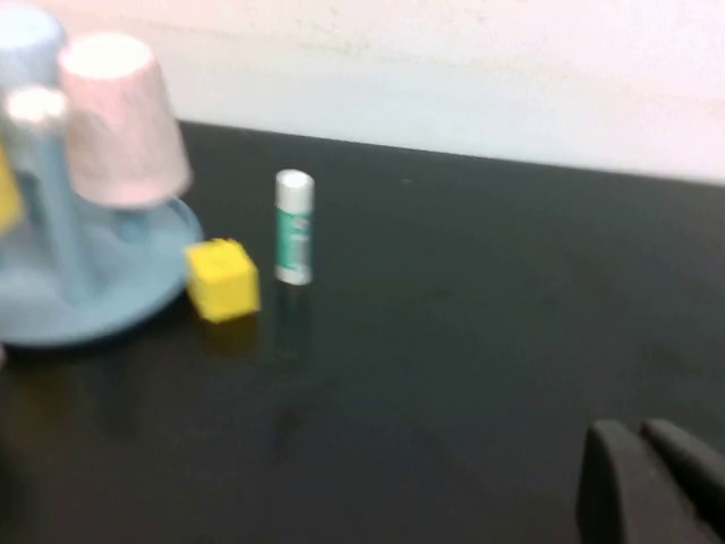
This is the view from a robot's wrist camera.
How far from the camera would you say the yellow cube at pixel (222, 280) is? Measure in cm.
About 37.2 centimetres

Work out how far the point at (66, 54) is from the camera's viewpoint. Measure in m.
About 0.343 metres

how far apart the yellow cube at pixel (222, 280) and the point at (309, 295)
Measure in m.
About 0.059 metres

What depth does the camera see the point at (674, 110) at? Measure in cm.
About 52.5 centimetres

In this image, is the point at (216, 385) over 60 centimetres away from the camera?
No

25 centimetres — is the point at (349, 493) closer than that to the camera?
No

